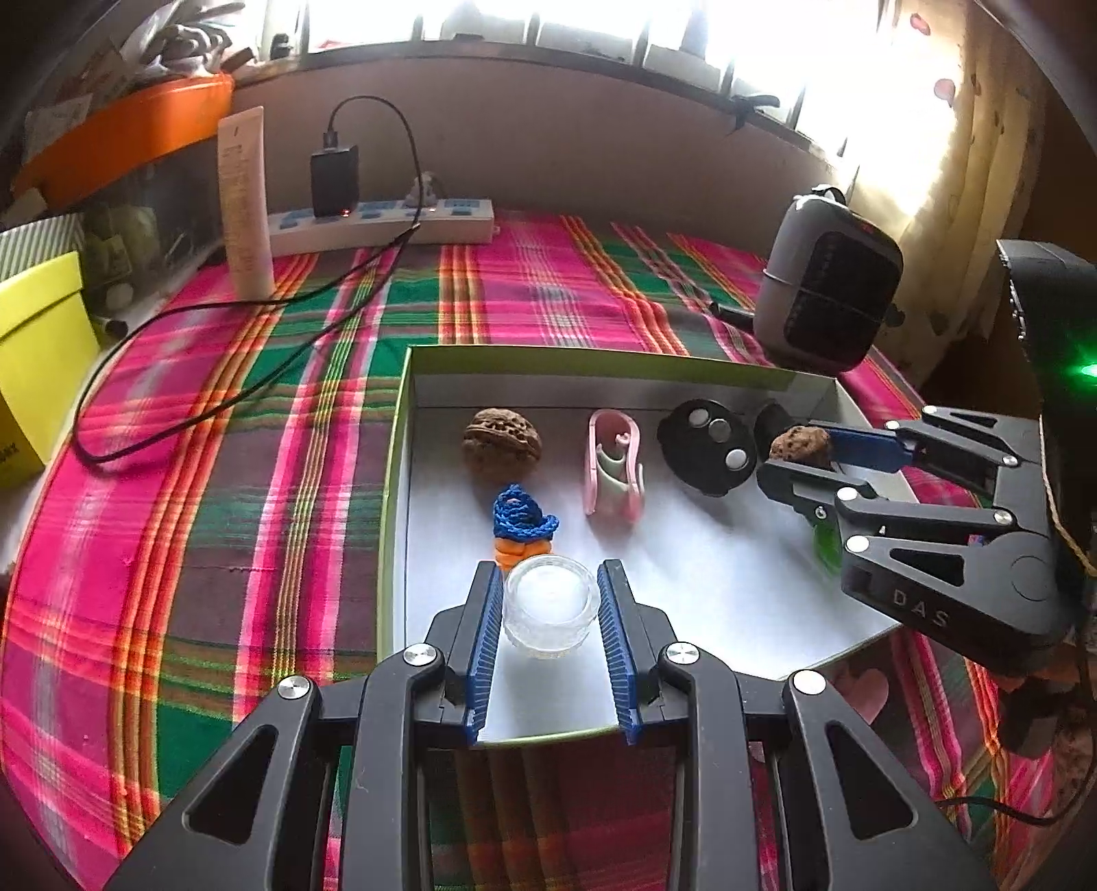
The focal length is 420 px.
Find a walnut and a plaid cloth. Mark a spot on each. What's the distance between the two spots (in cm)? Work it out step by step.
Walnut: at (500, 443), depth ~ 15.5 cm
Plaid cloth: at (219, 533), depth ~ 13.1 cm
Difference across the image ~ 12.1 cm
Depth difference = 15.5 - 13.1 = 2.4 cm
Distance = sqrt(difference across the image**2 + depth difference**2) = sqrt(12.1**2 + 2.4**2) = 12.3 cm
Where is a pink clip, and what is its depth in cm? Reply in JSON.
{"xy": [615, 474], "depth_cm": 16.8}
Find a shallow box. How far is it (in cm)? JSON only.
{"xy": [740, 582], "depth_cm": 15.6}
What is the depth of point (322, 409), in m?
0.18
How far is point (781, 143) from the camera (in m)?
0.43
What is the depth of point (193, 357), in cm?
19.4
